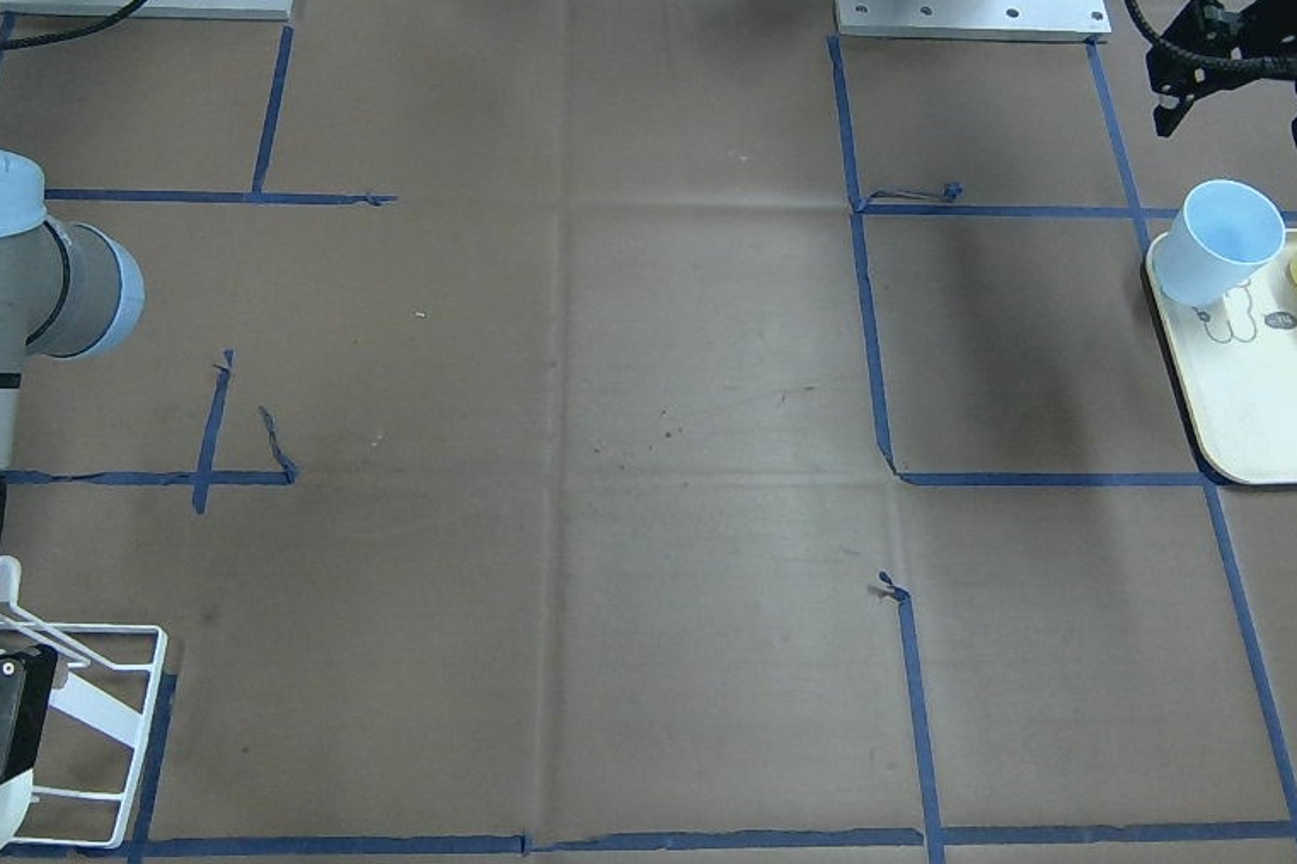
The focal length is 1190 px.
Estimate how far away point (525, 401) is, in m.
0.88
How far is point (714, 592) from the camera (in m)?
0.82
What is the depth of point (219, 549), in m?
0.82
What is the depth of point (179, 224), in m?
0.94
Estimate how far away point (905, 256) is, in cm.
96.5
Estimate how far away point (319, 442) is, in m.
0.86
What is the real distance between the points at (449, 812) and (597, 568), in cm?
18.0
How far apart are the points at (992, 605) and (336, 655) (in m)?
0.45
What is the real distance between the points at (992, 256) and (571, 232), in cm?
34.2
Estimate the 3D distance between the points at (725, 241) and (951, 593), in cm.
32.2
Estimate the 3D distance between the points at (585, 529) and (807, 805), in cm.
23.1
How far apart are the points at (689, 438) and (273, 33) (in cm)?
52.5
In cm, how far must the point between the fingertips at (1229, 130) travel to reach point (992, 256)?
23.0
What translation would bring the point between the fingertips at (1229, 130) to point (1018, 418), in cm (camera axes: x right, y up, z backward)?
-9.9, -19.9, -12.6
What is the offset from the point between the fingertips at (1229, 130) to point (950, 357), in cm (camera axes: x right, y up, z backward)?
-14.5, -15.4, -14.6
